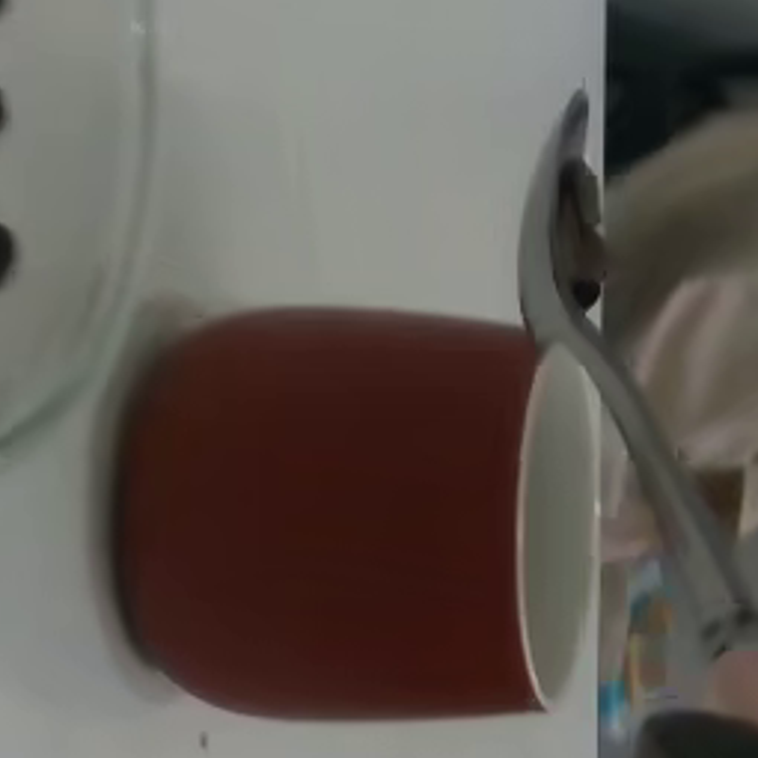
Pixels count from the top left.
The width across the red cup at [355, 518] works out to 109 mm.
